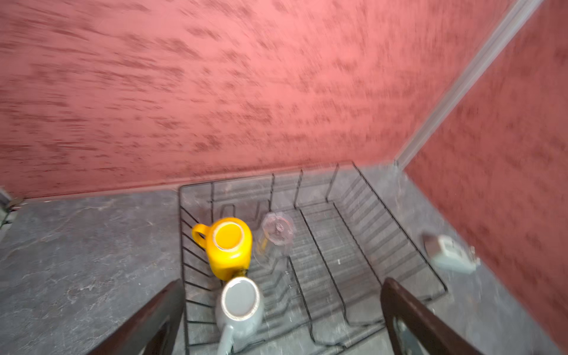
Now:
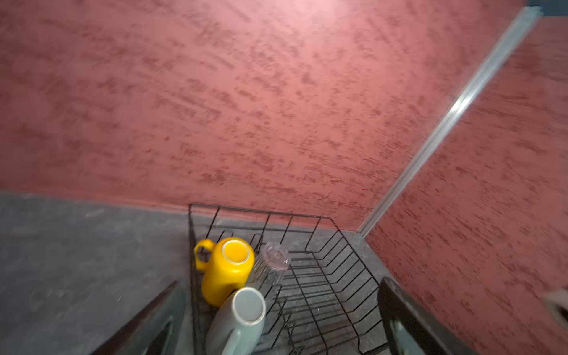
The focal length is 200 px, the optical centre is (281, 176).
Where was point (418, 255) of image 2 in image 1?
[473, 183]
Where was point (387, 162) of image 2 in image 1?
[433, 69]
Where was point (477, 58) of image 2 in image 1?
out of view
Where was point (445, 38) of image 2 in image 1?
out of view
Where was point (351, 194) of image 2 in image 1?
[381, 123]
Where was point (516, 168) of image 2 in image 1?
out of view
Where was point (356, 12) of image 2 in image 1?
out of view
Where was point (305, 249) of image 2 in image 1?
[326, 198]
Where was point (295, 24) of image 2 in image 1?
out of view
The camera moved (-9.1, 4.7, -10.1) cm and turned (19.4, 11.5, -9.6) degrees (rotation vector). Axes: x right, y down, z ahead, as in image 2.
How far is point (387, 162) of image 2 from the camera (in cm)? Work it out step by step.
Match in image 1: (433, 69)
Lens distortion: small, but non-square pixels can throw off triangulation
Estimated depth ≈ 80.1 cm
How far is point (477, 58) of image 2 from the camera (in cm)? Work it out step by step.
Match in image 1: out of view, so can't triangulate
Estimated depth ≈ 67.7 cm
